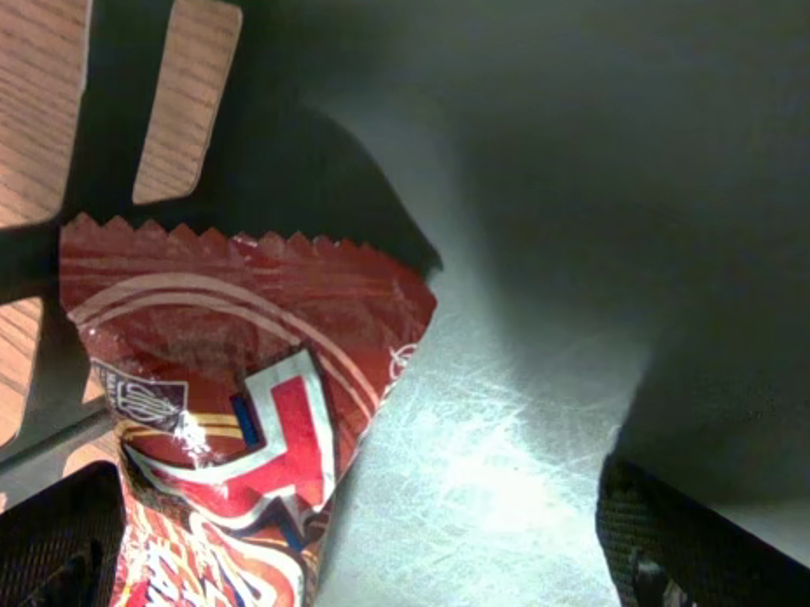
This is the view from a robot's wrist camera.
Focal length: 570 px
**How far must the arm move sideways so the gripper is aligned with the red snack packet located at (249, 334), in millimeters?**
Around 14 mm to the left.

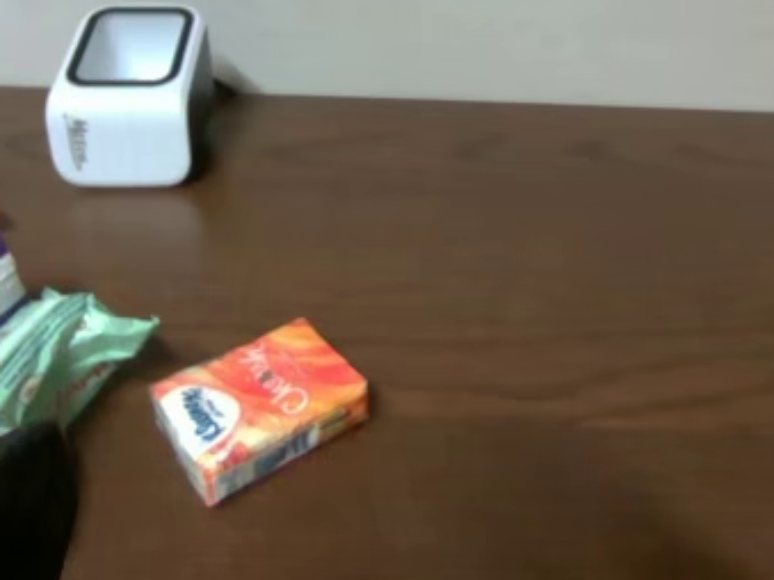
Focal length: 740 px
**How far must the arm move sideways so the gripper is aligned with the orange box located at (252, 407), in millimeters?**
Around 72 mm to the left.

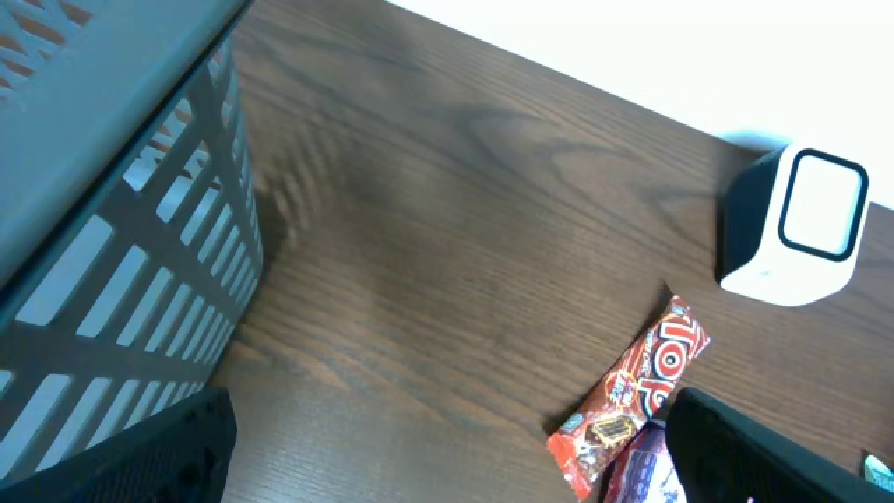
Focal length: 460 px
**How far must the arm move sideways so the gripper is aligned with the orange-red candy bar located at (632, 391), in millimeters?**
Around 140 mm to the right.

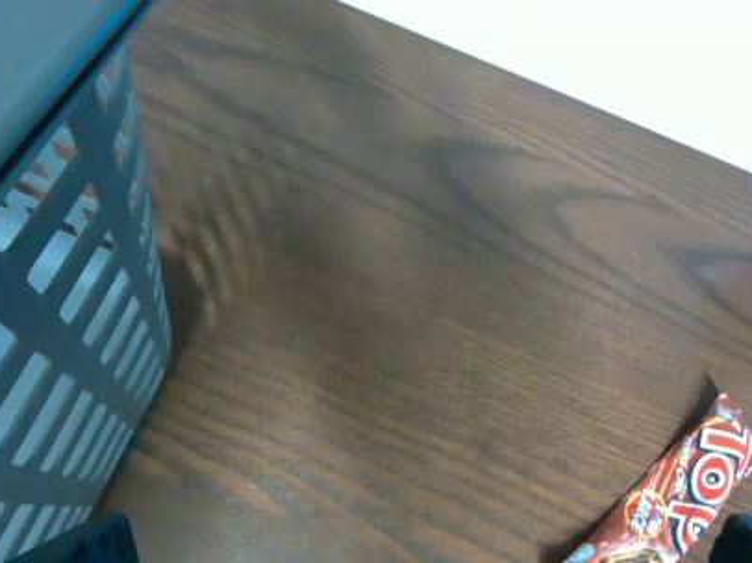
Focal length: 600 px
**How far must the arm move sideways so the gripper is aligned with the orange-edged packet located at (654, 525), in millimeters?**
Around 134 mm to the right.

